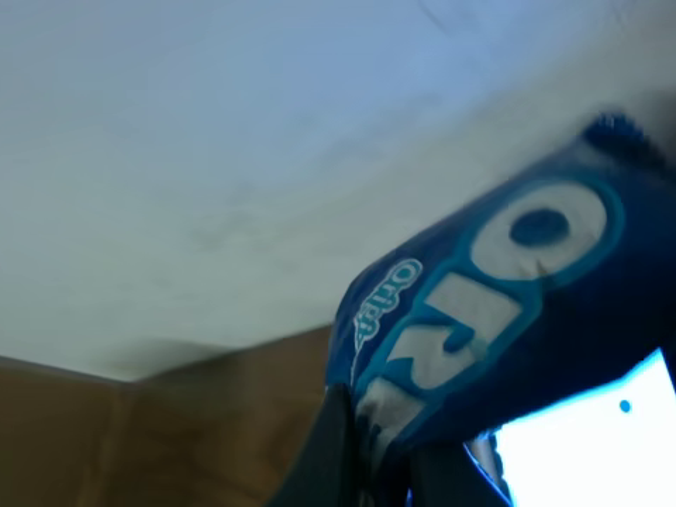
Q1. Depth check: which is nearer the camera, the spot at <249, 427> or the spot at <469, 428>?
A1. spot at <469, 428>

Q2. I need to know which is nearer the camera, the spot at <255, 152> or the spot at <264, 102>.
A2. spot at <264, 102>

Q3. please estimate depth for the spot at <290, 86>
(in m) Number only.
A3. 0.172

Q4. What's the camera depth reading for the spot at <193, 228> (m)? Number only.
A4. 0.280

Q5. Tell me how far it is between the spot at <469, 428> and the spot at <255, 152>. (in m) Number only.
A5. 0.168

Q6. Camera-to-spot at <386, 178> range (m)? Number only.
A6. 0.212

